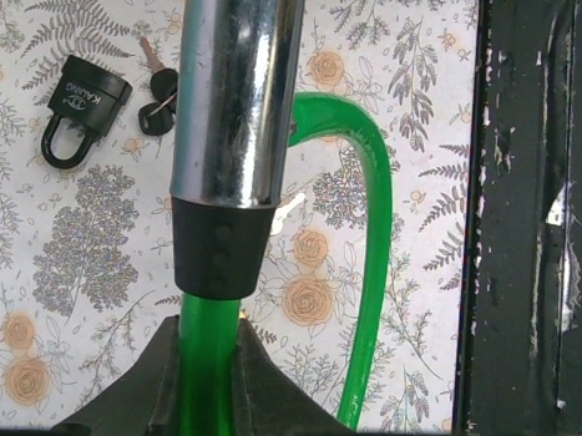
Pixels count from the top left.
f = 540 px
### If I'm looking into the lens and want the chrome cylinder at (x=241, y=44) moved next to the black padlock at (x=90, y=96), do I move it to my left or right?
Right.

### Is the chrome cylinder at (x=241, y=44) the wrong answer to 'which is more to the right in this image, the chrome cylinder at (x=241, y=44) or the black padlock at (x=90, y=96)?'
No.

